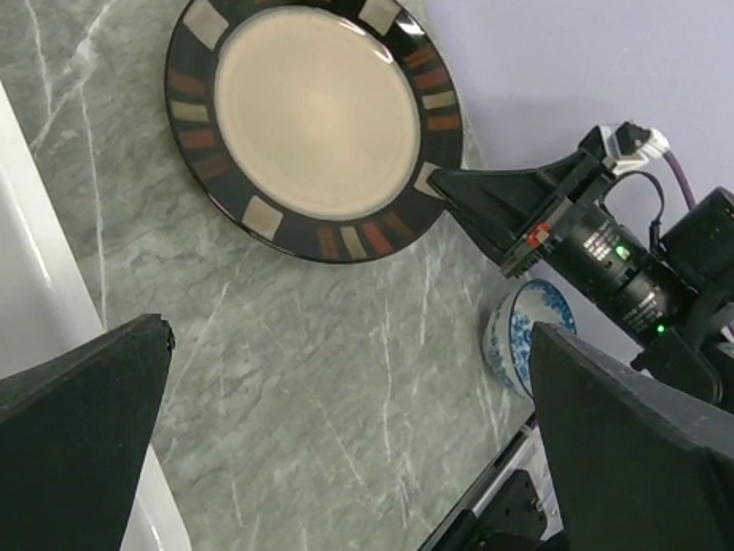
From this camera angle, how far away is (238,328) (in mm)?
428

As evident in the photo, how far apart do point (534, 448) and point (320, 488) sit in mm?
276

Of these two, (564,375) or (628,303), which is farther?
(628,303)

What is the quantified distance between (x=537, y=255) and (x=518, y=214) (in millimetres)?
35

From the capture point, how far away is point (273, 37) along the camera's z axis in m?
0.456

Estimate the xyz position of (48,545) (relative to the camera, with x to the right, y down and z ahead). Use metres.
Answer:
(-0.049, 0.042, 0.097)

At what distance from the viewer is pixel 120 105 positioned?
393 millimetres

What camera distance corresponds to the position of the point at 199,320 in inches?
16.11

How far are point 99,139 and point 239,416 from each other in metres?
0.198

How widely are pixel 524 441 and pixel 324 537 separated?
10.32 inches

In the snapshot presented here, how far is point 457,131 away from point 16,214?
0.387m

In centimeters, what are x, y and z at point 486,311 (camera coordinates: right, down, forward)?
(11.9, 3.6, 62.2)

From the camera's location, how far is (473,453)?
579 mm

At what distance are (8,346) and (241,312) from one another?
219mm

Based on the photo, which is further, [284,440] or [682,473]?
[284,440]

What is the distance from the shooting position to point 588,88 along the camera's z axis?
609mm

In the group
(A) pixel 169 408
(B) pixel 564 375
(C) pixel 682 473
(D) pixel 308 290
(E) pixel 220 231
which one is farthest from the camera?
(D) pixel 308 290

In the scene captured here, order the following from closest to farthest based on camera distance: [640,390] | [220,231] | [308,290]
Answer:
[640,390], [220,231], [308,290]

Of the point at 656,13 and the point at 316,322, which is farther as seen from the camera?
the point at 656,13

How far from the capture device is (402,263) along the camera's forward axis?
21.64 inches

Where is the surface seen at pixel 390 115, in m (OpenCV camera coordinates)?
(0.020, -0.132, 0.511)

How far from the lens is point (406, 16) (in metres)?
0.513

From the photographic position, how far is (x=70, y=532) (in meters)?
0.104
